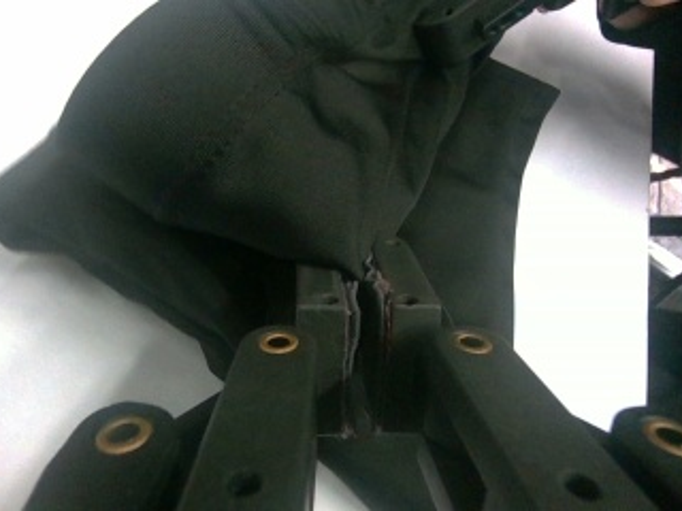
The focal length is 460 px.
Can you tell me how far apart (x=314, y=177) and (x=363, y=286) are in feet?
0.09

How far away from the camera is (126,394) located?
0.12 metres

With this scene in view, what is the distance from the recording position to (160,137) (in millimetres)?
88

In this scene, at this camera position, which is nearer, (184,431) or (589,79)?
(184,431)

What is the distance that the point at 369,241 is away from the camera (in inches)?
4.47

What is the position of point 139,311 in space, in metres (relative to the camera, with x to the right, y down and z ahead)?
(-0.053, 0.015, 0.117)

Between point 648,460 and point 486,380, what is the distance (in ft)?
0.07

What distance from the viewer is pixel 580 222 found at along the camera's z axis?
22.2cm

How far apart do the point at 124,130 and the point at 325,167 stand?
43mm

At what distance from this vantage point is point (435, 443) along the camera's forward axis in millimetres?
76

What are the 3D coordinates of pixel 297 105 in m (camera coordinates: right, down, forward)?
(-0.010, -0.035, 0.107)

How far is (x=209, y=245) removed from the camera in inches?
4.44

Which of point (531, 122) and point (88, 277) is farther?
point (531, 122)

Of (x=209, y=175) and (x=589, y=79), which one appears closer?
(x=209, y=175)

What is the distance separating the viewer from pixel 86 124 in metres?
0.09

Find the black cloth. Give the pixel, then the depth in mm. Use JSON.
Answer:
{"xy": [258, 137], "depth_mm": 96}

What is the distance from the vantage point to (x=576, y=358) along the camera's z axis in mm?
184

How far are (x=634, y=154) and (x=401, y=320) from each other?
25.0cm
